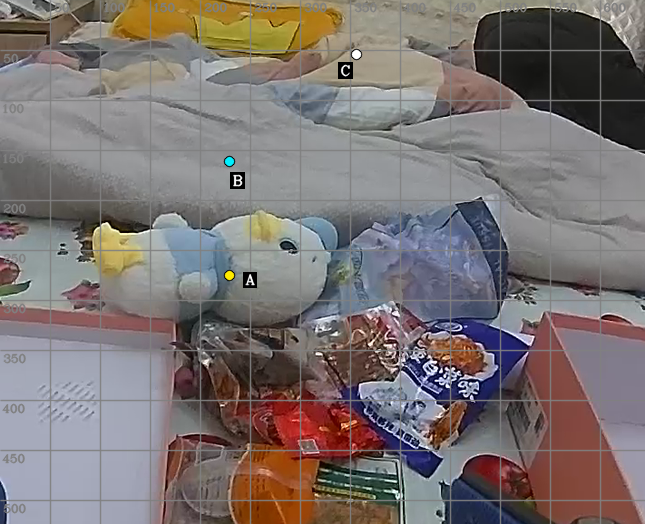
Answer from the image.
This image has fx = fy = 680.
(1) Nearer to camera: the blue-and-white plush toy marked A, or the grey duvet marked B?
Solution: the blue-and-white plush toy
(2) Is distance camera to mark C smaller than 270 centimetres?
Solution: yep
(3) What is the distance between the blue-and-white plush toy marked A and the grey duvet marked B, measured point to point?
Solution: 28.0 centimetres
